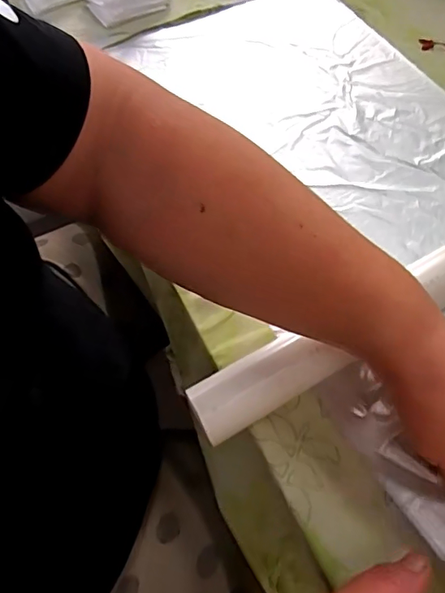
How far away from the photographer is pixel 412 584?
0.291m

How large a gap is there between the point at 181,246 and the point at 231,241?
30 mm

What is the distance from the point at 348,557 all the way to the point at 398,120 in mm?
395

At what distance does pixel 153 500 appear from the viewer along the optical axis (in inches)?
17.20

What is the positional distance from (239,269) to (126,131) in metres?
0.099

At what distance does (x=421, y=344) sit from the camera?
0.268 meters

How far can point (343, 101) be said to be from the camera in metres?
0.512

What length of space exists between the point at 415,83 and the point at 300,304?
0.384 m

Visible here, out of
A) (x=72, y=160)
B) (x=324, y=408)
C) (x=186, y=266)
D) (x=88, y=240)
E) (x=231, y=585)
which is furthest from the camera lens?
(x=88, y=240)

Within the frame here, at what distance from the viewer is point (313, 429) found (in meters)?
0.360

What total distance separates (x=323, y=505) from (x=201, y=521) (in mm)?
135

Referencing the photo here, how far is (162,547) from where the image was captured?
418mm

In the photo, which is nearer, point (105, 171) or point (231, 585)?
point (105, 171)

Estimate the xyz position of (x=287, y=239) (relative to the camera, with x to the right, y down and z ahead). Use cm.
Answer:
(3.6, -3.3, 26.6)

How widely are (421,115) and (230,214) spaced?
0.346 meters

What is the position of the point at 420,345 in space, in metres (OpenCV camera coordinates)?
(0.105, 0.023, 0.269)

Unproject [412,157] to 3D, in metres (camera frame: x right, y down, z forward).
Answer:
(0.192, -0.141, 0.472)

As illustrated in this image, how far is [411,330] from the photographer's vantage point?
26.7 centimetres

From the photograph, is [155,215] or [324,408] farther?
[324,408]

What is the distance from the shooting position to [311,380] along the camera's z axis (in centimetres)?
34.8

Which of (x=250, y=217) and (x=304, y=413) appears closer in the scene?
(x=250, y=217)

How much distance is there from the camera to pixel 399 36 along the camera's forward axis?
0.562 m

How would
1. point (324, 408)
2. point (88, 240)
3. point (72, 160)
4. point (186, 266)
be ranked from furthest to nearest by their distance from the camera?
point (88, 240), point (324, 408), point (186, 266), point (72, 160)
